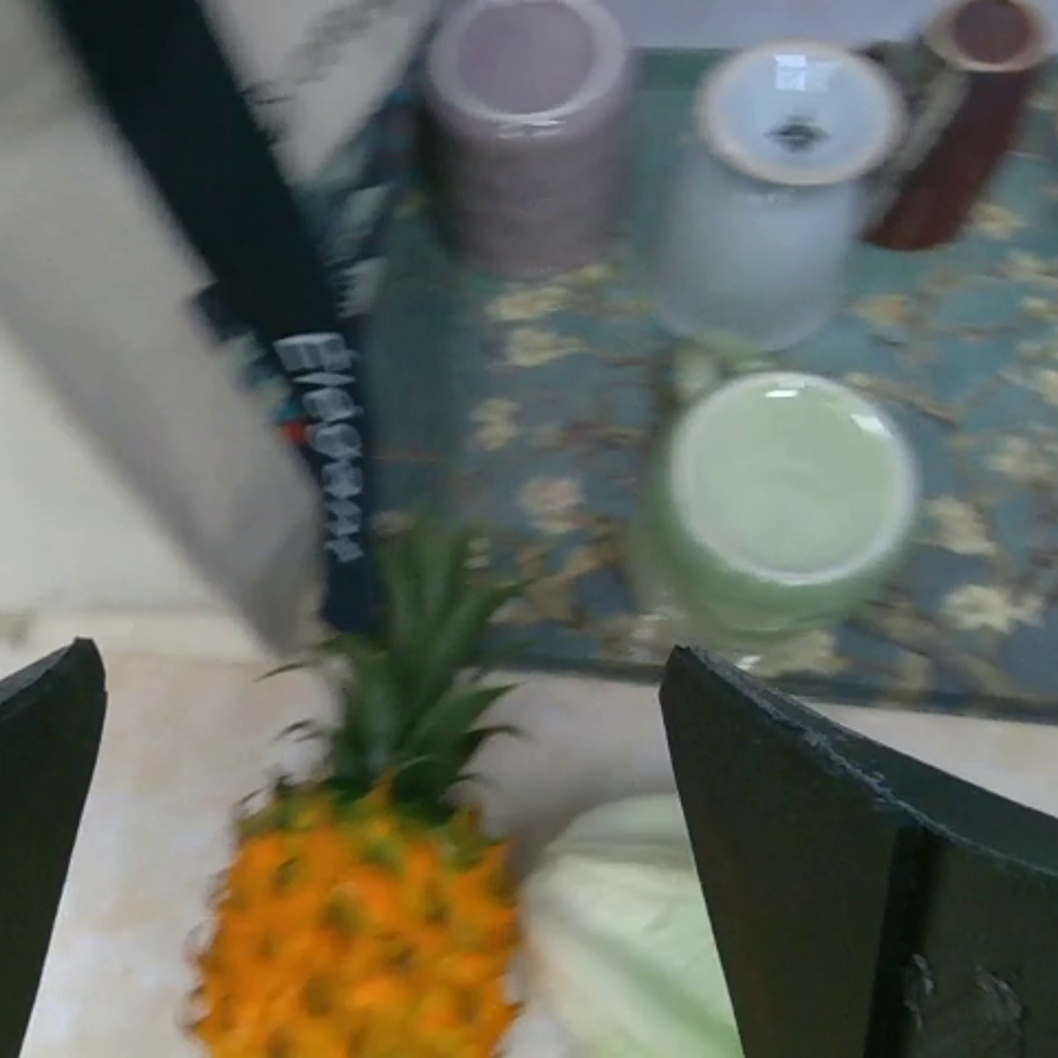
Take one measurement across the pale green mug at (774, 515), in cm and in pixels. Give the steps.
Physical span ~ 7.8 cm
Opposite edges: (650, 481), (903, 552)
Span in the image = sqrt((903 - 650)**2 + (552 - 481)**2) = 263 px
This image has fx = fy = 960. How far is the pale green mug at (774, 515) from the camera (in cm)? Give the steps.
Depth = focal length * physical span / span in the image = 960 * 7.8 / 263 = 28.5 cm
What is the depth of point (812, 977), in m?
0.096
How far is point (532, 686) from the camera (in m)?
0.376
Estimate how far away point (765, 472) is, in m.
0.300
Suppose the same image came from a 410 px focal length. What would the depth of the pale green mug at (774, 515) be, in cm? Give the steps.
Depth = focal length * physical span / span in the image = 410 * 7.8 / 263 = 12.2 cm
